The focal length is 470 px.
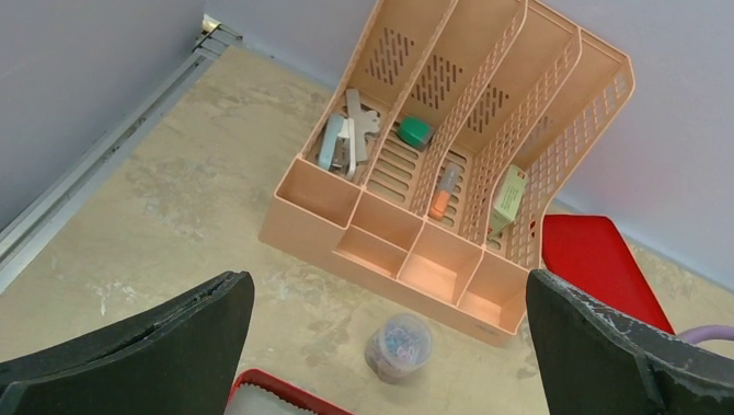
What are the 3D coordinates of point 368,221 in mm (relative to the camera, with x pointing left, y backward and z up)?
(-3, -561, -17)

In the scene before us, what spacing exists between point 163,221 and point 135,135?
137mm

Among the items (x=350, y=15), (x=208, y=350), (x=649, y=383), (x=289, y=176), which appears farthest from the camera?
(x=350, y=15)

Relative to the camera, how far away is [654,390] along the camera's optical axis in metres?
0.069

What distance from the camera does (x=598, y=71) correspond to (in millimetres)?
603

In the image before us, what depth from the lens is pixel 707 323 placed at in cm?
76.3

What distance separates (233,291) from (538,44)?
59.3cm

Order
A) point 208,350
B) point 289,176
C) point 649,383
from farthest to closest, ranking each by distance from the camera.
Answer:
point 289,176
point 208,350
point 649,383

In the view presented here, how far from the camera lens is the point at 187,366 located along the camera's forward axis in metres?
0.109

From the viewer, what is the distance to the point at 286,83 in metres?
0.727

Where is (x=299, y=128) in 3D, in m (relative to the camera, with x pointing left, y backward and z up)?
(0.094, -0.684, 0.113)

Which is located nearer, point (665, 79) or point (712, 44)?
point (712, 44)

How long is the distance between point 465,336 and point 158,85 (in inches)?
20.76

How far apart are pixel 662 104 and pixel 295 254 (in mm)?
555

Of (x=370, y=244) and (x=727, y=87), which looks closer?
(x=370, y=244)

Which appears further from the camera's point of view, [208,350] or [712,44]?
[712,44]

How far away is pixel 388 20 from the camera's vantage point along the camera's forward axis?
0.652 metres

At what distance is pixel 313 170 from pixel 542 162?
0.367m

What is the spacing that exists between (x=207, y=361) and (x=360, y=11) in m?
0.639

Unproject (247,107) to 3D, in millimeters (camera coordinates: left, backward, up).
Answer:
(165, -671, 139)

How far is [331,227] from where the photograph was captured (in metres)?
0.505

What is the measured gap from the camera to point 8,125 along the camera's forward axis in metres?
0.452

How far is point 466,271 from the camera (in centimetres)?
56.7
